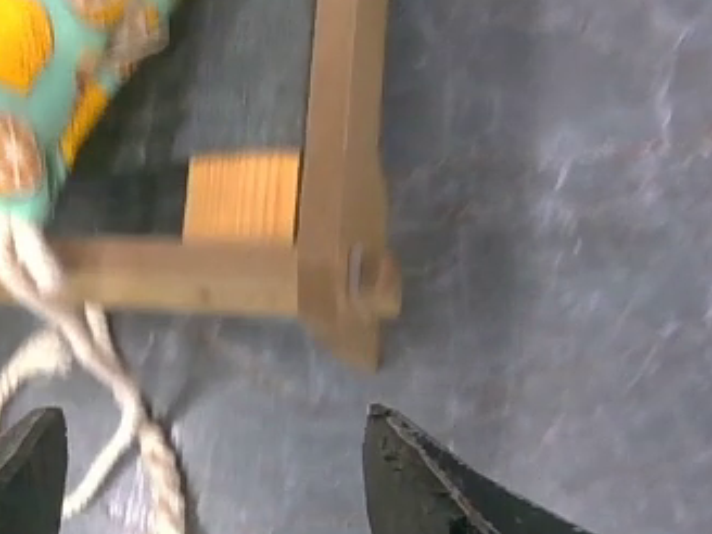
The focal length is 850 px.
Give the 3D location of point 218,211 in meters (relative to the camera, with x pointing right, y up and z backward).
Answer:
(-0.037, 0.015, -0.224)

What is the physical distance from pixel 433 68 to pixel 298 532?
0.169 m

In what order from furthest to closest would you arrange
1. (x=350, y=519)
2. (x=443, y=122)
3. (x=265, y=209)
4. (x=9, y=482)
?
(x=443, y=122) → (x=350, y=519) → (x=265, y=209) → (x=9, y=482)

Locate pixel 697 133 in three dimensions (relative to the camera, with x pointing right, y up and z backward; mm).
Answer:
(109, 43, -298)

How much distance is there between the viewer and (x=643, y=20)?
309 mm

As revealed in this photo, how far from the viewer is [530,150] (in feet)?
0.994

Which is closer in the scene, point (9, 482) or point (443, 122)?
point (9, 482)

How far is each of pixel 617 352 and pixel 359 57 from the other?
0.139 metres

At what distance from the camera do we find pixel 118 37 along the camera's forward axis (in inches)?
7.95

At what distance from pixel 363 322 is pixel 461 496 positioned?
145 mm

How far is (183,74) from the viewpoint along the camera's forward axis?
0.234 m

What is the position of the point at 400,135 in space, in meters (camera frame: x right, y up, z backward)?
(0.015, 0.046, -0.310)

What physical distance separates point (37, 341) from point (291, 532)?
11.7cm

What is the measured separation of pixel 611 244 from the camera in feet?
0.961

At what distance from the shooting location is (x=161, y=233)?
22.8 centimetres

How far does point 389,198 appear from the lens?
0.305m

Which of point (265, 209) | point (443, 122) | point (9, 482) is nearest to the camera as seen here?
point (9, 482)

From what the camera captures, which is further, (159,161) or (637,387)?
(637,387)

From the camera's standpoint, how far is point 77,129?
20.0cm

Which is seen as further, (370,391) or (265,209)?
(370,391)

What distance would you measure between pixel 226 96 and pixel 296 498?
13.7 centimetres

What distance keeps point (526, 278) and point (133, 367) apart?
0.460 ft

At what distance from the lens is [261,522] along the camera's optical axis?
0.284 meters
